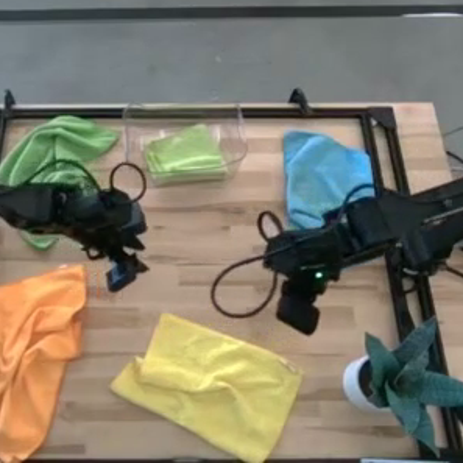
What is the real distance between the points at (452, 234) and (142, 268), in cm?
53.7
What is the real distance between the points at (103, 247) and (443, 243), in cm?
58.5
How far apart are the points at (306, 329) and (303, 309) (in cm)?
3.0
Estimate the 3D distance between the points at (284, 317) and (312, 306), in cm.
4.9
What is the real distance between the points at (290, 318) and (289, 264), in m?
0.101
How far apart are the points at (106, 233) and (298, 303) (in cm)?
32.7
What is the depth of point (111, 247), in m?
0.858
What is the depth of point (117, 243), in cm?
85.2
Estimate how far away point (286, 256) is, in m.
0.698
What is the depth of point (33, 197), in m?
0.755
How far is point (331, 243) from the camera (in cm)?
68.4
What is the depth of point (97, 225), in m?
0.777
